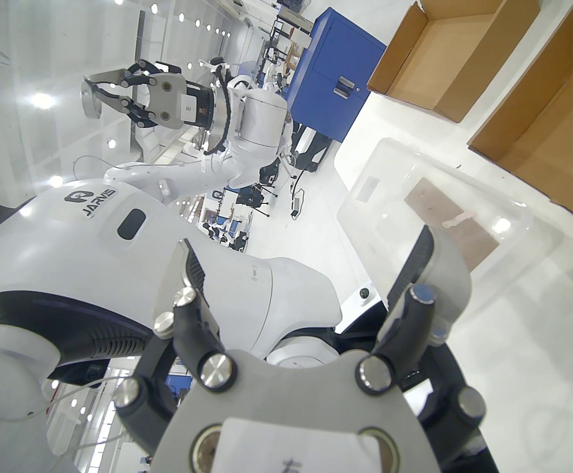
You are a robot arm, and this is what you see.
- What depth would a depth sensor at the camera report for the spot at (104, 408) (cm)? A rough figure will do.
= 360
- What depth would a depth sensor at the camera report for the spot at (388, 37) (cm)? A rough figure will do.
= 206
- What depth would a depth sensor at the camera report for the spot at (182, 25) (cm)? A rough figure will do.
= 481
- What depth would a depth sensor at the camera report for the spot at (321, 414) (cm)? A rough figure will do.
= 5
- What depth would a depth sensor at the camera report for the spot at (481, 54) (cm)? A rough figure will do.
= 31
